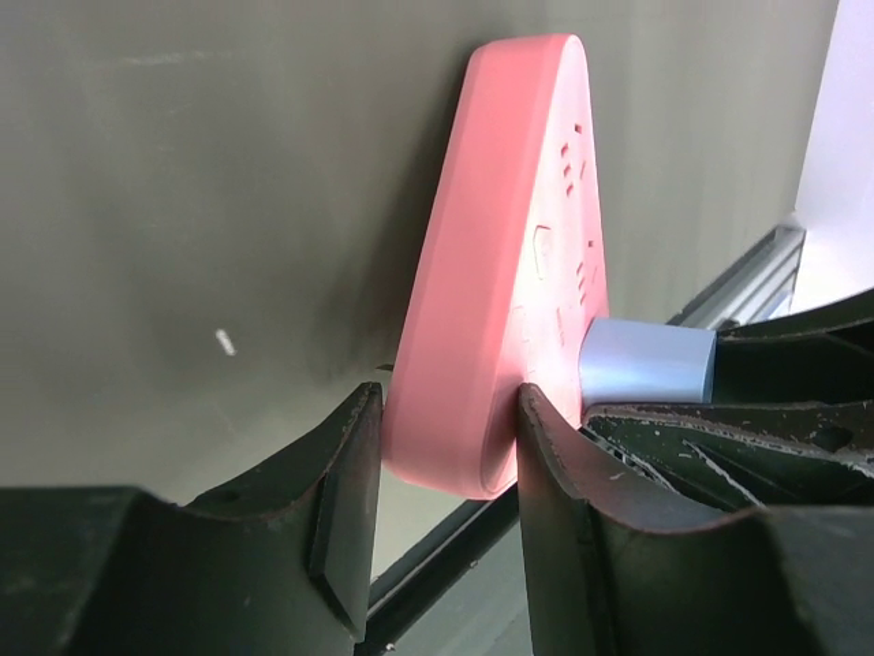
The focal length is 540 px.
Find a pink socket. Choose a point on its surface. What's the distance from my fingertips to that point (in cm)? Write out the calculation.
Where the fingertips would meet: pixel (447, 397), depth ≈ 14.9 cm
Pink socket: pixel (511, 286), depth ≈ 13.4 cm
Ahead = object depth - fingertip depth = 13.4 - 14.9 = -1.5 cm
Right of the fingertips ≈ 1.6 cm
Down from the fingertips ≈ -3.0 cm
Total distance = √(ahead² + right² + down²) = √((-1.5)² + 1.6² + (-3.0)²) = 3.7 cm
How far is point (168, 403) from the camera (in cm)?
12.9
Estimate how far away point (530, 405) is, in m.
0.12
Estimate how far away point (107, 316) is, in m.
0.11
